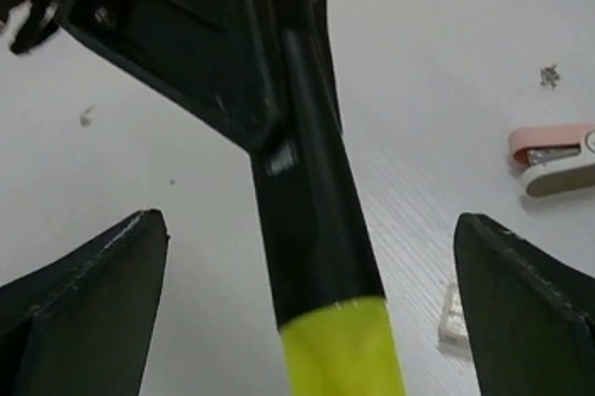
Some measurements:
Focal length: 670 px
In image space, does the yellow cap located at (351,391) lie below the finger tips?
Yes.

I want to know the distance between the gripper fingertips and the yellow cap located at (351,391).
0.04 meters from the fingertips.

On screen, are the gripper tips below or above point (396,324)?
The gripper tips appear above point (396,324) in the photo.

